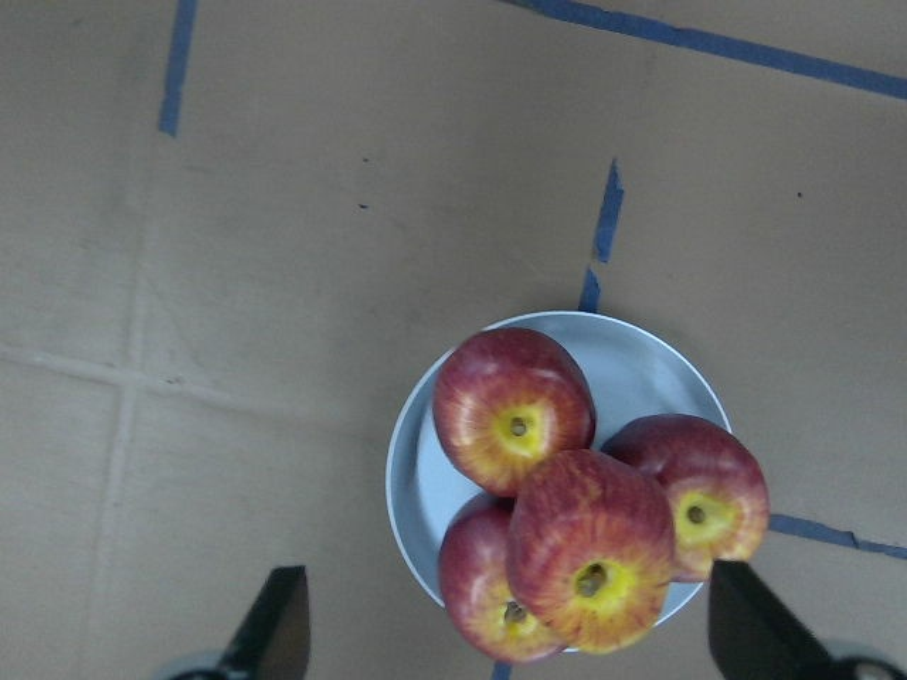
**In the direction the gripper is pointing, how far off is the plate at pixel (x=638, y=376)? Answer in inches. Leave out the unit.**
7.3

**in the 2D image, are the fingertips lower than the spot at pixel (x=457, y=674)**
no

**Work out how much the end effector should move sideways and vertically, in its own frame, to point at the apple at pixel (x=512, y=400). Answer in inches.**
0.4 to the right, then 0.8 up

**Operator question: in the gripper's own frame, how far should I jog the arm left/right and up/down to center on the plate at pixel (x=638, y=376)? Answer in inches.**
3.2 to the right, then 0.8 up

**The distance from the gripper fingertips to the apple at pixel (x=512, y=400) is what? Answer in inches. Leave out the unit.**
4.9

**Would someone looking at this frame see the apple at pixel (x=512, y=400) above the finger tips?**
yes

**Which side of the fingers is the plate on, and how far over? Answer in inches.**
3.2 to the right

